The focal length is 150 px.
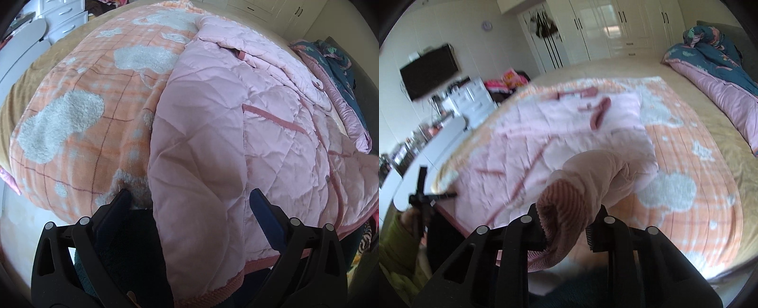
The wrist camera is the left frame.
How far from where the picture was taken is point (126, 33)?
233 mm

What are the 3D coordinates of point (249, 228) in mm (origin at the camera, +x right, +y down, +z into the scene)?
(55, 71, 111)

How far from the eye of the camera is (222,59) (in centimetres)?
20.7

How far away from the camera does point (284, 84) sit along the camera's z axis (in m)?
0.27

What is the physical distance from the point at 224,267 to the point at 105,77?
9.70 inches

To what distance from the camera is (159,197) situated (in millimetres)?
80

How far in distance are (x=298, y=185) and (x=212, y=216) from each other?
13.6cm

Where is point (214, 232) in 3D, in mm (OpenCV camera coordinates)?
(14, 47, 74)

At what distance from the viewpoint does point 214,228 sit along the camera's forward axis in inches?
2.99

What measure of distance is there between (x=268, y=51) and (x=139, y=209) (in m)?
0.35

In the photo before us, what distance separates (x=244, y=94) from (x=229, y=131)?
0.07m

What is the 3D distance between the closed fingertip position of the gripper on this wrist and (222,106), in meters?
0.09

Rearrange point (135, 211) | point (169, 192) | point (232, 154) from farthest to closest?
1. point (232, 154)
2. point (135, 211)
3. point (169, 192)

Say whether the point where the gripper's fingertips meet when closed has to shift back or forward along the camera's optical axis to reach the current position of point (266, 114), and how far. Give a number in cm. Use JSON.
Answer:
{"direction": "forward", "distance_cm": 3.7}

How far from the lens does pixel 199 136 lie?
117mm

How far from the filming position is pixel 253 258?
0.10 meters

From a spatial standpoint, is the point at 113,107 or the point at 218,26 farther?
the point at 218,26

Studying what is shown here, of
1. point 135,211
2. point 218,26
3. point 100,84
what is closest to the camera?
point 135,211

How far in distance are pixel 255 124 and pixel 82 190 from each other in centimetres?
19.0

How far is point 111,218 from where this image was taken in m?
0.08

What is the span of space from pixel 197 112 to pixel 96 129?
4.05 inches

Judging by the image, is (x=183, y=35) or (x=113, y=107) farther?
(x=183, y=35)

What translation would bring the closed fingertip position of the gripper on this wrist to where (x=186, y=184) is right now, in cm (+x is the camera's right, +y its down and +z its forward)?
(-0.1, -1.4, -4.1)

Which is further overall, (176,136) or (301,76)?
(301,76)

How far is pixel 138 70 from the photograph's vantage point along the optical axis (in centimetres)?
18.4

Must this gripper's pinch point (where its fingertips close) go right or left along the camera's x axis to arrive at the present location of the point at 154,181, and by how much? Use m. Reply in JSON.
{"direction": "left", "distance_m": 0.021}

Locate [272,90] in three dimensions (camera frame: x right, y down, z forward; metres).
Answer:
(0.145, -0.106, 0.210)
